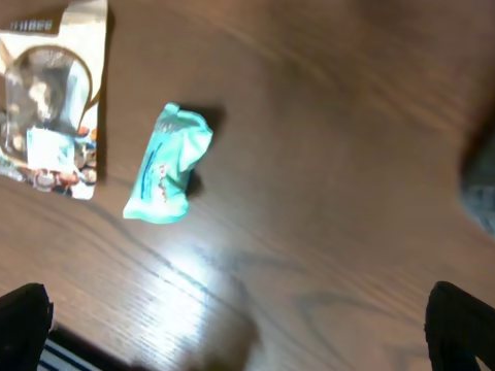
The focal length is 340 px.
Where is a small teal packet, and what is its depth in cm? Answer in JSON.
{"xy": [169, 166], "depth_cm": 31.8}
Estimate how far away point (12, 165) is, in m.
0.347
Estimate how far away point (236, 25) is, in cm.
35.8
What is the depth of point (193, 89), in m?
0.366
